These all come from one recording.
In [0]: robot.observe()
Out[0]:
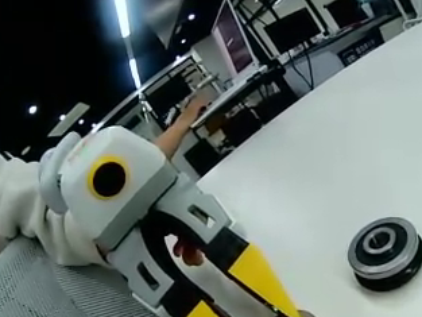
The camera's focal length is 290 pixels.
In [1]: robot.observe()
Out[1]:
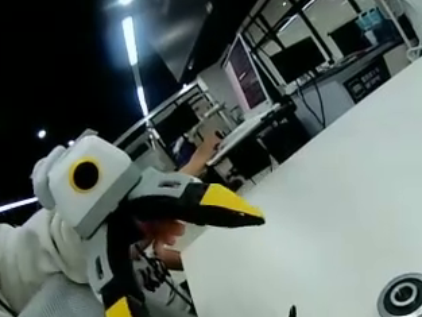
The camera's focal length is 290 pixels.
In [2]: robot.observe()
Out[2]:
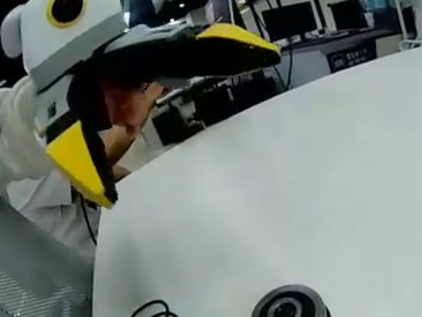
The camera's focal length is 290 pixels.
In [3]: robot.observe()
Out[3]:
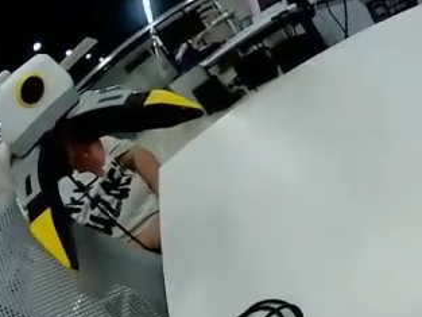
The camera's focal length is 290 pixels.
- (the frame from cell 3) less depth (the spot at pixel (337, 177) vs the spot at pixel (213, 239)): the spot at pixel (337, 177)
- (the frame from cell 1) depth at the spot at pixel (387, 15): 200.5 centimeters
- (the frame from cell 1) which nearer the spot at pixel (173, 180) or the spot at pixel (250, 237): the spot at pixel (173, 180)
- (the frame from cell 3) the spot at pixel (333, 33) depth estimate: 189.9 centimeters
